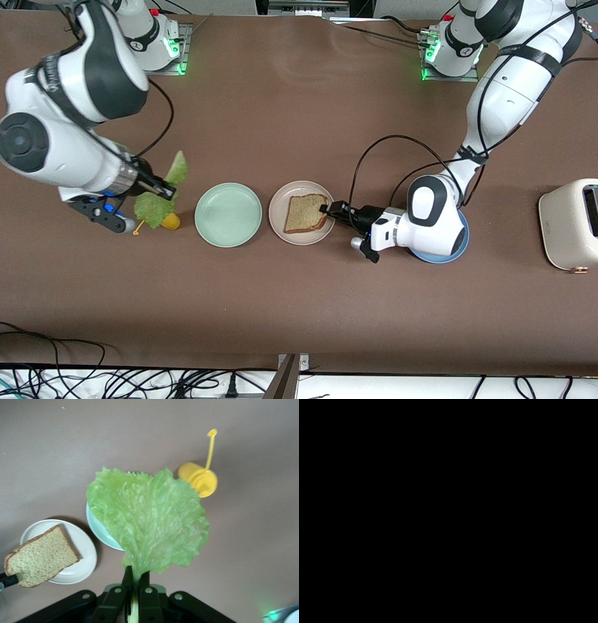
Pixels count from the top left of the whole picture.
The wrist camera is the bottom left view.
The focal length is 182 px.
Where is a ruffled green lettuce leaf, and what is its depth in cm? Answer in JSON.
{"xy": [149, 520], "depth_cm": 14.7}
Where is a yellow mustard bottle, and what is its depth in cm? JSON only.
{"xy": [201, 478], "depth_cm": 28.1}
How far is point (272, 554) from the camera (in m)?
0.499
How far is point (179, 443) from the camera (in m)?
0.402
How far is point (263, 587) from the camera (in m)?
0.539
